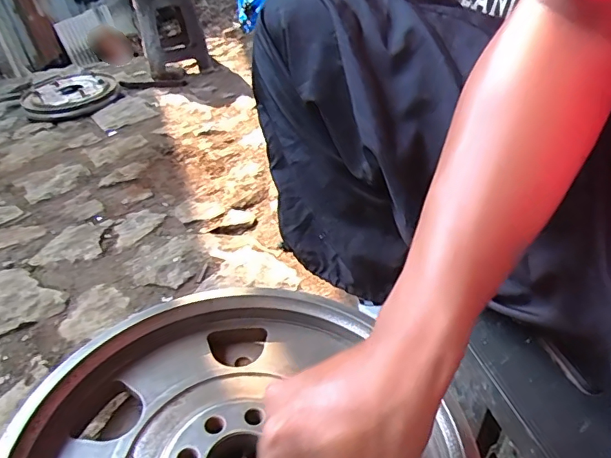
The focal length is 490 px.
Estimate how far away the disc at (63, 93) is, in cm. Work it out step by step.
Edges: (21, 105), (119, 85)
True span ≈ 33.1 cm
Span in the image = sqrt((119 - 21)^2 + (105 - 85)^2) = 100 px
Distance from the camera = focal length * true span / span in the image = 490 * 33.1 / 100 = 162.2 cm
